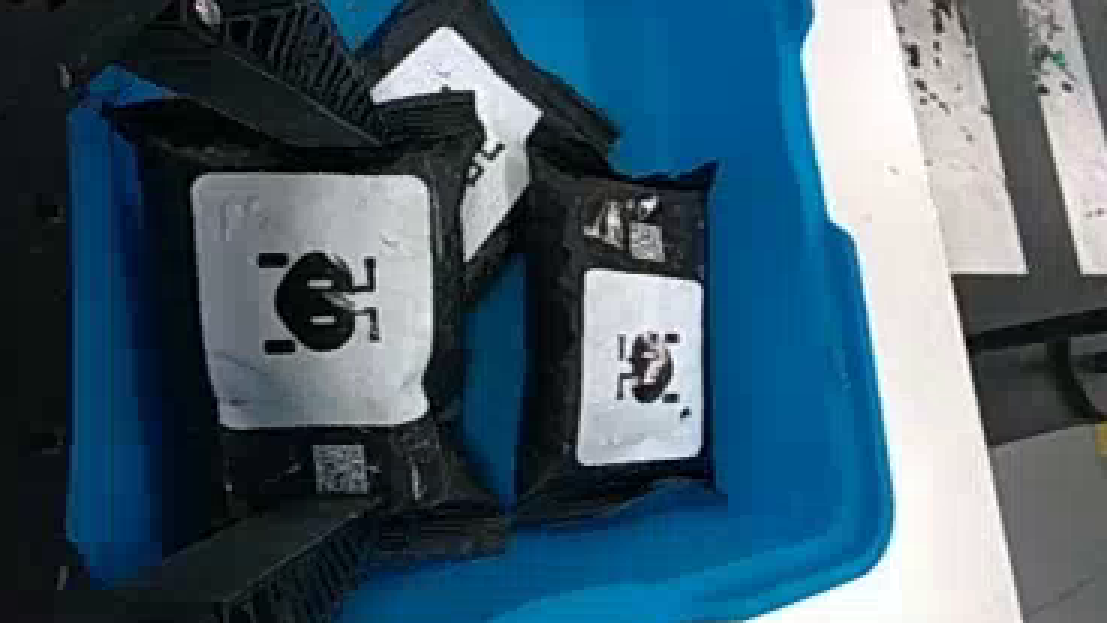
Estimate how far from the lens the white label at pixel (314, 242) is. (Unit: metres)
0.165m.

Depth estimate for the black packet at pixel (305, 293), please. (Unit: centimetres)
16.6cm.

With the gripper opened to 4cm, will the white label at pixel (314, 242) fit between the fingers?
No.

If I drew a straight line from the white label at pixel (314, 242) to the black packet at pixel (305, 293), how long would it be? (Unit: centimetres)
1.3cm.

